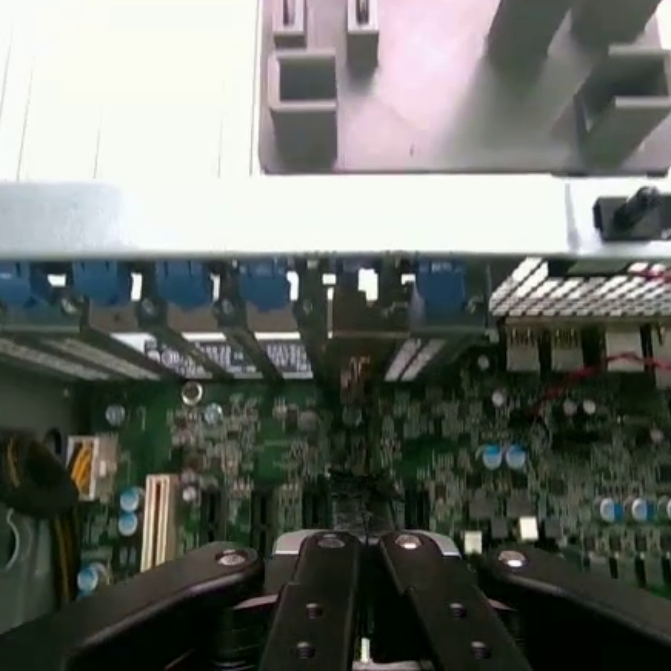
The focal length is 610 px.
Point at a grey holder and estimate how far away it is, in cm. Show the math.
Pixel: (630, 93)
Opposite edges: (589, 78), (656, 126)
Span in the image = sqrt((656 - 589)^2 + (126 - 78)^2) = 82 px
Real span: about 3.8 cm
Depth = focal length * real span / span in the image = 610 * 3.8 / 82 = 28.3 cm
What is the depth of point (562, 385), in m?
0.254
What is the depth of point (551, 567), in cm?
9.9
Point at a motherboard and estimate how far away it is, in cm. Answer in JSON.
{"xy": [660, 485], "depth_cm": 24.5}
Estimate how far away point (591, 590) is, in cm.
9.1
